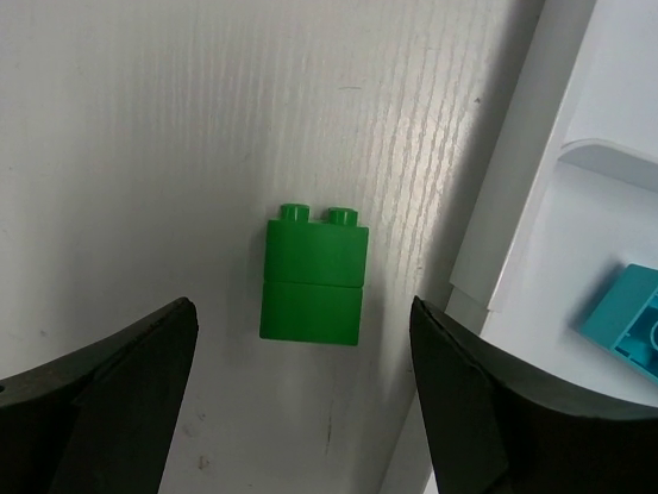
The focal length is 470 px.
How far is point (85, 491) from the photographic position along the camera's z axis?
0.255 ft

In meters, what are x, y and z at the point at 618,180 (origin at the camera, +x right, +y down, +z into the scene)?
(0.106, -0.024, 0.171)

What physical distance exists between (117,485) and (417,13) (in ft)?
0.553

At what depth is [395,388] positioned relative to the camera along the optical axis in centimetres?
18.4

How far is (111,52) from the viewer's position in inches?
6.54

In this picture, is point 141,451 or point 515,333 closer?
point 141,451

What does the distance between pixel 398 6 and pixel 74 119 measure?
0.124 m

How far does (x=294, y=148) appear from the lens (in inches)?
6.77

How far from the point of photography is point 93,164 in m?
0.170

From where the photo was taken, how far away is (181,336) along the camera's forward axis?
0.131m

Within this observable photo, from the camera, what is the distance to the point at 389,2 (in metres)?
0.167

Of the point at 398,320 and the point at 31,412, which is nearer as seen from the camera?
the point at 31,412

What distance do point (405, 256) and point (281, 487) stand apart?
107 mm

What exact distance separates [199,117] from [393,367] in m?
0.120

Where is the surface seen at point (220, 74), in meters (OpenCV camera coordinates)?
(-0.039, -0.062, 0.168)

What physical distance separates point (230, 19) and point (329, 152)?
0.058 metres

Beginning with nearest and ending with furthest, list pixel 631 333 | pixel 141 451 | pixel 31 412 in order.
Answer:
pixel 31 412 < pixel 141 451 < pixel 631 333

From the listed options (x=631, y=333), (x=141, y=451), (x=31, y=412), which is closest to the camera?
(x=31, y=412)

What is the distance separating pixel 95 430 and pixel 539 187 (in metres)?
0.124

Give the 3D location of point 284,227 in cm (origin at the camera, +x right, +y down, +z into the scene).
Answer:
(-1.4, -0.6, 14.5)

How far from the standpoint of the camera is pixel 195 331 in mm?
148

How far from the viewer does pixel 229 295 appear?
17.8 centimetres
